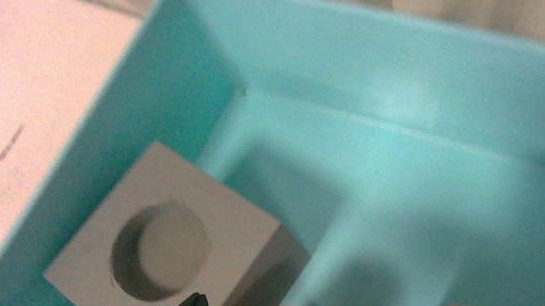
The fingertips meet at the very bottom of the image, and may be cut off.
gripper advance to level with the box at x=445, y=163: 19.4 centimetres
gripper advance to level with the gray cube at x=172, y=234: 11.0 centimetres
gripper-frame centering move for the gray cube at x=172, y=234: left: 9.1 centimetres; down: 5.8 centimetres
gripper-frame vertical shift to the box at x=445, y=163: down: 5.6 centimetres
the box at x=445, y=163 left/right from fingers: right: 7.3 centimetres
